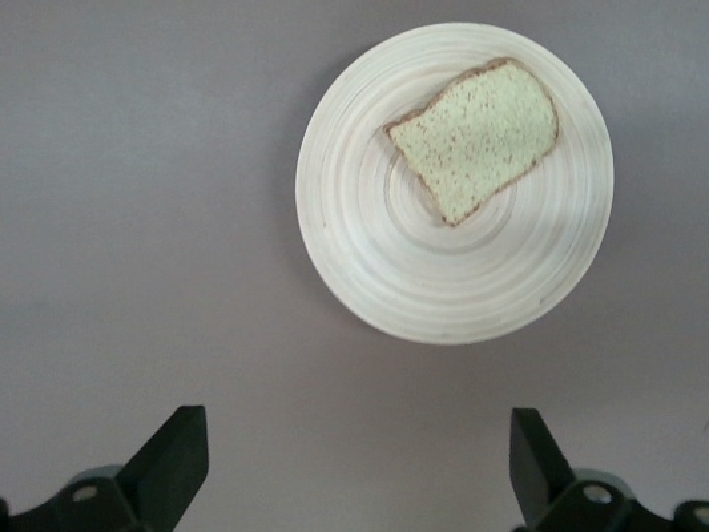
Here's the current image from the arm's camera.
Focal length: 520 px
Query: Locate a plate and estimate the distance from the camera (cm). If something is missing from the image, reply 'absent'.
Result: [361, 252], 51 centimeters
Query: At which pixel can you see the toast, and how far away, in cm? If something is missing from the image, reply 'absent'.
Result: [474, 138], 49 centimeters
